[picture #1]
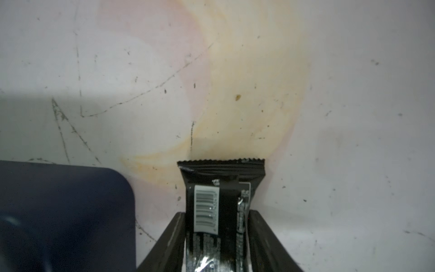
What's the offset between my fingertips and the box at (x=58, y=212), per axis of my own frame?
0.069 m left, 0.029 m up and 0.018 m back
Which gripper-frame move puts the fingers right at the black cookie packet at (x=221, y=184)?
0.003 m right, 0.024 m up and 0.004 m forward
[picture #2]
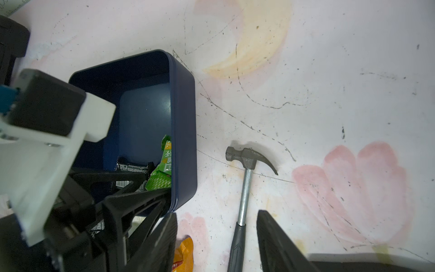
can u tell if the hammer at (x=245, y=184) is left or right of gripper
right
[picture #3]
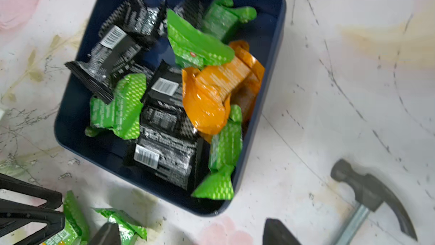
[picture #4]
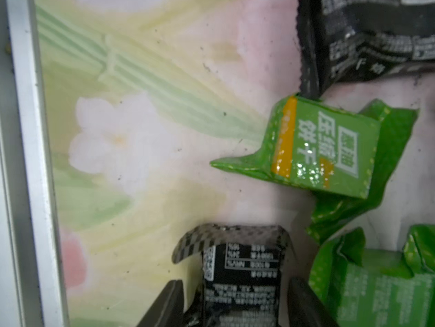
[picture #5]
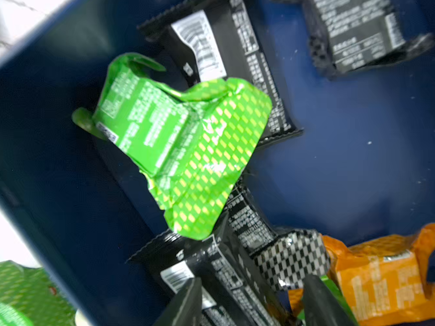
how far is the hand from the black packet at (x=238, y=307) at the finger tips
0.015 m
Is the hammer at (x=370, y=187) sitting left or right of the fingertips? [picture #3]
right
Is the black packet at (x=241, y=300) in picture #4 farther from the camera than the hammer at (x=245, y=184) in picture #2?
no
